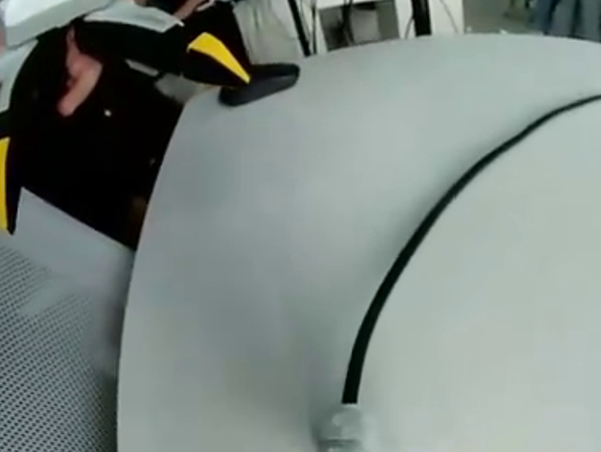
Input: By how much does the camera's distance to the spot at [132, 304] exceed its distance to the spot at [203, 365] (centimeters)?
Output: approx. 4.8 centimeters
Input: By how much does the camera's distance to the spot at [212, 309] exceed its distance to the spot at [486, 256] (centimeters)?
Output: approx. 2.6 centimeters
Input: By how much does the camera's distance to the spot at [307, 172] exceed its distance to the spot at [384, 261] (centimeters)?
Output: approx. 7.4 centimeters
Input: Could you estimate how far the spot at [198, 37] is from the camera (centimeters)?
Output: approx. 18.9 centimeters
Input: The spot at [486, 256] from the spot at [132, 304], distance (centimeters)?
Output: approx. 22.4 centimeters
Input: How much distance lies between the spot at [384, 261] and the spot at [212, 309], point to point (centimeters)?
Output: approx. 10.1 centimeters
